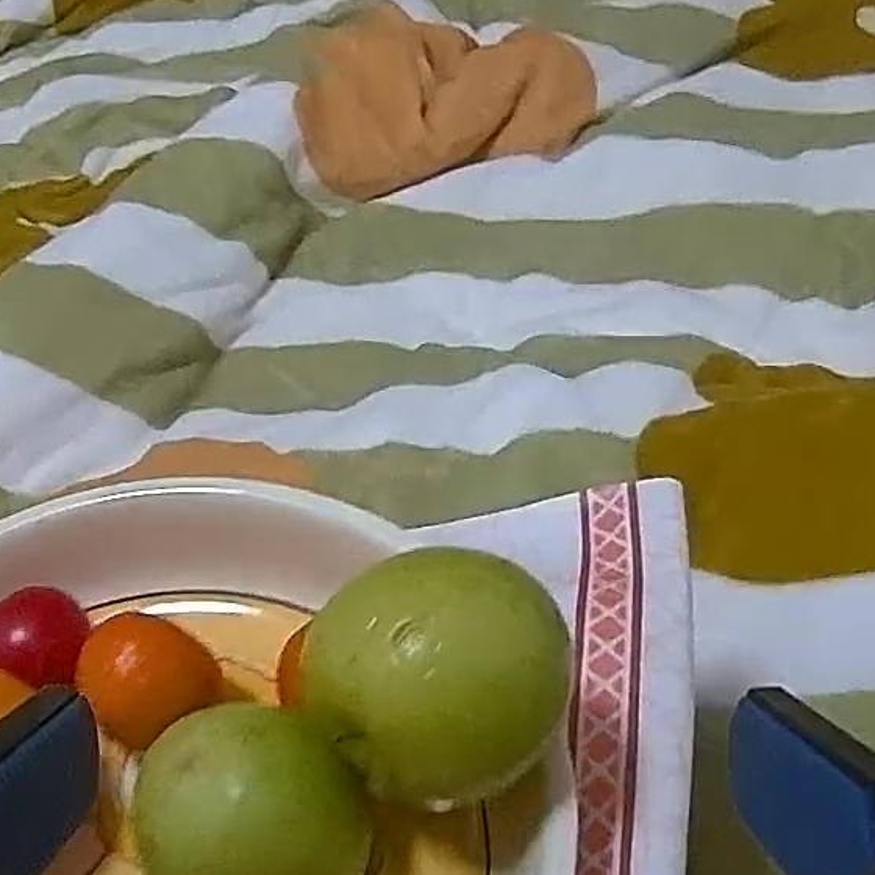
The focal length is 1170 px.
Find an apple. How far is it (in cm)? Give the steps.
Location: (436, 669)
Edge pixels: (346, 753), (543, 587)
Size in the image = sqrt((543 - 346)**2 + (753 - 587)**2) = 258 px
Actual size ~ 5.2 cm
Distance from the camera = focal length * actual size / size in the image = 1170 * 5.2 / 258 = 23.6 cm
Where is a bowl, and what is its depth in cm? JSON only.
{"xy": [228, 557], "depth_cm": 31.3}
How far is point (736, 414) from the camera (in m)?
0.51
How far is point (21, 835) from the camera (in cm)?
10.8
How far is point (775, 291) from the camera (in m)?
0.66
